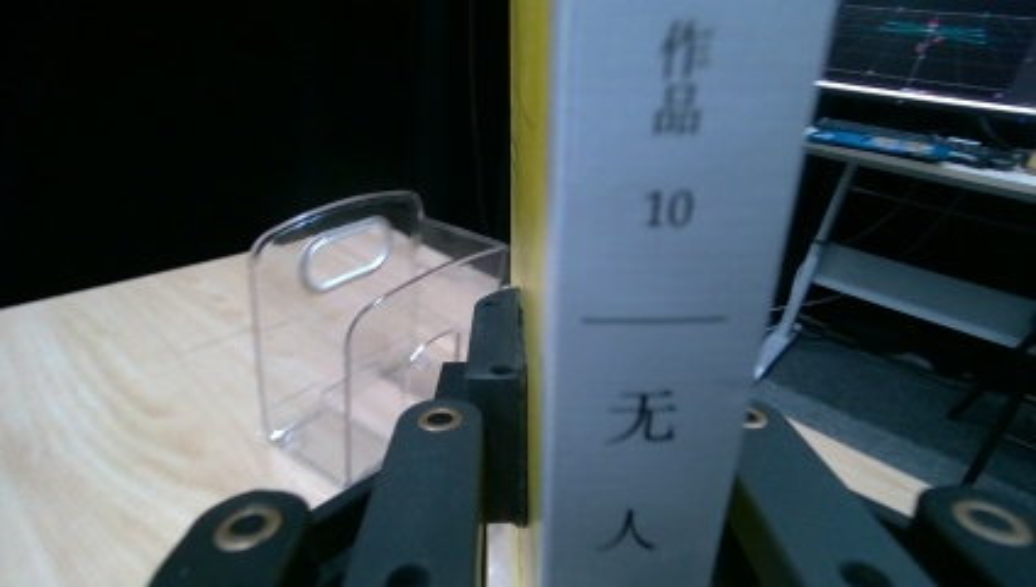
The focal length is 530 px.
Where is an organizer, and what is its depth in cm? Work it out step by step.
Pixel: (372, 275)
Edges: (276, 441), (419, 196)
Size in the image = √((419 - 276)² + (441 - 196)²) = 284 px
Physical size ≈ 19.7 cm
Depth = focal length · physical size / size in the image = 530 · 19.7 / 284 = 36.8 cm
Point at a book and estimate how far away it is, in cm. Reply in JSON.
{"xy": [663, 94], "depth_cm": 3.8}
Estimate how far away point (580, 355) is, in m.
0.046
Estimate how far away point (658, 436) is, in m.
0.050
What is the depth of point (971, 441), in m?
1.474
